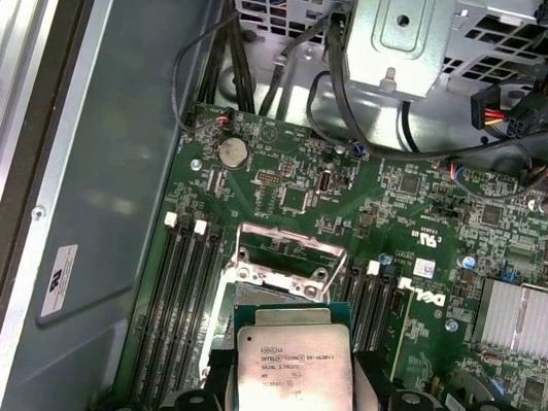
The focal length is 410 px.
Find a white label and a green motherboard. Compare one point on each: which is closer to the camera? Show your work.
White label: pixel (63, 264), depth ~ 17.4 cm
Green motherboard: pixel (434, 240), depth ~ 27.5 cm
Depths: 17.4 < 27.5
Closer: white label
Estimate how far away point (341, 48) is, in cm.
21.3
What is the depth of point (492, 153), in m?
0.288
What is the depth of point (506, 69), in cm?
26.1
